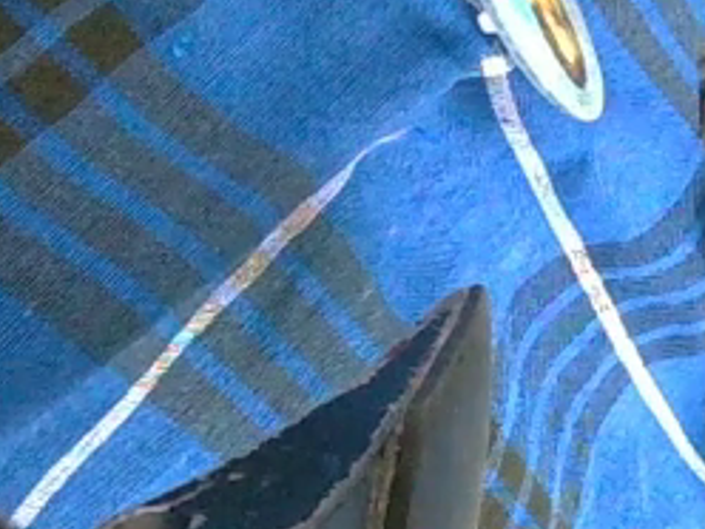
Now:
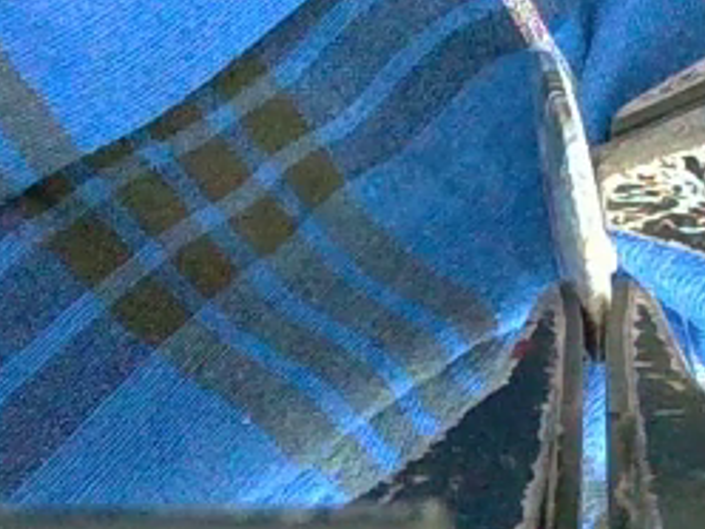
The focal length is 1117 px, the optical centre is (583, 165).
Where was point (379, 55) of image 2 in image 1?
out of view
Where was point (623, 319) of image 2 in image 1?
moved
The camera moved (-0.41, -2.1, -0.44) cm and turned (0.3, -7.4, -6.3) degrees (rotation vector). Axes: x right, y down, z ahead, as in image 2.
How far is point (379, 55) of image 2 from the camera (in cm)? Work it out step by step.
Same point in image 1: out of view, so can't triangulate
Depth: about 14.6 cm
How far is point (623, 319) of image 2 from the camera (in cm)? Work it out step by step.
Same point in image 1: it moved, so can't triangulate
Depth: about 12.6 cm
